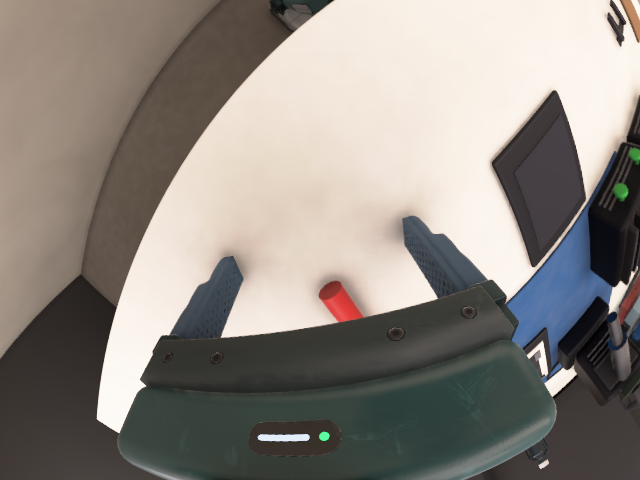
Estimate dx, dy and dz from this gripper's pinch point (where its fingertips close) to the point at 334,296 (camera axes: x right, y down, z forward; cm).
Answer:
(1.0, 2.9, -0.2)

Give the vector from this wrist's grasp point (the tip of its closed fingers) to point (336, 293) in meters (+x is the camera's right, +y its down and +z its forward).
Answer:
(0.012, 0.027, -0.001)

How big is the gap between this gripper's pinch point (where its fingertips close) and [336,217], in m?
0.024

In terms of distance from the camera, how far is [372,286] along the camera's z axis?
171 mm

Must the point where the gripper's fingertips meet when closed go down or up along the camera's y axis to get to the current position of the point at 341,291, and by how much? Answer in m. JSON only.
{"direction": "down", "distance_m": 0.027}

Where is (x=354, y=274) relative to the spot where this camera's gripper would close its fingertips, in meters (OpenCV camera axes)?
(0.025, 0.017, 0.013)

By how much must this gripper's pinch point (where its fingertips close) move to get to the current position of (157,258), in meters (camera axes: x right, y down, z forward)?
(-0.120, 0.007, 0.000)

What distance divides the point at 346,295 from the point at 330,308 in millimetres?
14

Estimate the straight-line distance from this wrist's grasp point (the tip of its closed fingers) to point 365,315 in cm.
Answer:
7.1

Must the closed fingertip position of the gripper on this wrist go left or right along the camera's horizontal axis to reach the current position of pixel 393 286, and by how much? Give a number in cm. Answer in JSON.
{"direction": "right", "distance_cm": 5.6}

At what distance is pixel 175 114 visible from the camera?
0.720 meters

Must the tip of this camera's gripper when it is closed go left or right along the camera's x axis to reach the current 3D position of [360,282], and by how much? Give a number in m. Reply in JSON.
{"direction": "right", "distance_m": 0.030}

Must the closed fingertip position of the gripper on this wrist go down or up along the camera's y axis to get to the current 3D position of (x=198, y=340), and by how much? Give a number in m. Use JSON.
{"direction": "down", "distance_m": 0.026}

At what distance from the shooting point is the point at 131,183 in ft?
2.658

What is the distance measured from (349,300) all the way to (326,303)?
0.016 metres

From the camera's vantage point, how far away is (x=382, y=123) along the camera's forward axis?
0.125 meters

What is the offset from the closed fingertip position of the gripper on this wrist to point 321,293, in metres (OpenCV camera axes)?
(0.002, 0.029, 0.008)

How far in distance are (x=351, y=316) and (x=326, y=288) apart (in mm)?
26

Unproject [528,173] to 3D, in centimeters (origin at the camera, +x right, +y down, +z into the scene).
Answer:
(15.8, -5.0, 13.1)

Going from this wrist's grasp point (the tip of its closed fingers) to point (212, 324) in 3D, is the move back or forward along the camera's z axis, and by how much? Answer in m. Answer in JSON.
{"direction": "back", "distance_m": 0.043}
